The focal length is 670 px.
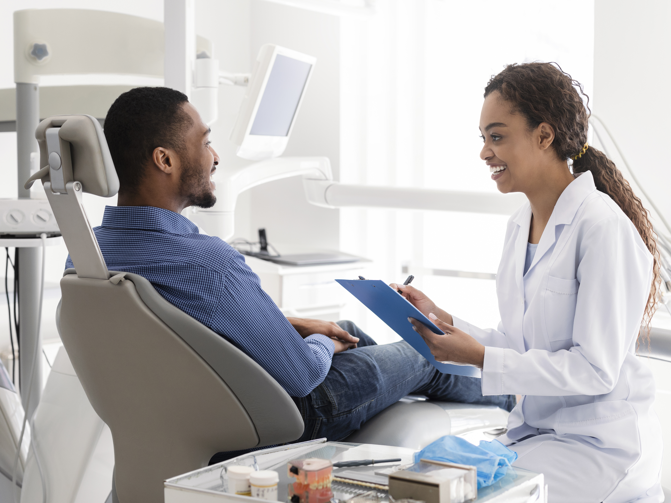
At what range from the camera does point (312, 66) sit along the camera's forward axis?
2374 millimetres

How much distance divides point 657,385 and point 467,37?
1.79 m

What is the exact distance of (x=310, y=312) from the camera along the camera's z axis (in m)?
2.82

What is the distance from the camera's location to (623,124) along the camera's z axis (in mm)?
2351

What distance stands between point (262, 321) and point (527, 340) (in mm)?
484

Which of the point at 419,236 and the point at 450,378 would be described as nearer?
the point at 450,378

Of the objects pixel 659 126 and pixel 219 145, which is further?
pixel 219 145

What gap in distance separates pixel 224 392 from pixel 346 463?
28 cm

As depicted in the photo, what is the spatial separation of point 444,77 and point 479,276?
3.50ft

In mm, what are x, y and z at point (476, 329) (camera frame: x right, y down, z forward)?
(291, 160, 1381)

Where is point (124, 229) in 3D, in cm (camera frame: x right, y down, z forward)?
(-38, -4, 122)

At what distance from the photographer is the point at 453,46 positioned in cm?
327

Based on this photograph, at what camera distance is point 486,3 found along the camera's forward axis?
10.2 ft

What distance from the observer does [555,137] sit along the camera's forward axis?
3.92 ft

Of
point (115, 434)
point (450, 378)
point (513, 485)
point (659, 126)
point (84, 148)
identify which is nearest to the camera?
point (513, 485)

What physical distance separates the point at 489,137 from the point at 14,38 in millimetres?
1432

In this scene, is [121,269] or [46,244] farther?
[46,244]

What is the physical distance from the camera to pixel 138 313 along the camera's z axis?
1.06 meters

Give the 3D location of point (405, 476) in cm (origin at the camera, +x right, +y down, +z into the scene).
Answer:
(8, 25, 75)

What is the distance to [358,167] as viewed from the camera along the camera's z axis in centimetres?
347

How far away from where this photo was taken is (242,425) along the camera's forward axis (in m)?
1.11

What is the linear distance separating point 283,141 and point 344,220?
1040 mm

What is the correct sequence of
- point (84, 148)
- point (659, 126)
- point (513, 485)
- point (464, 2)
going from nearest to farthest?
point (513, 485)
point (84, 148)
point (659, 126)
point (464, 2)
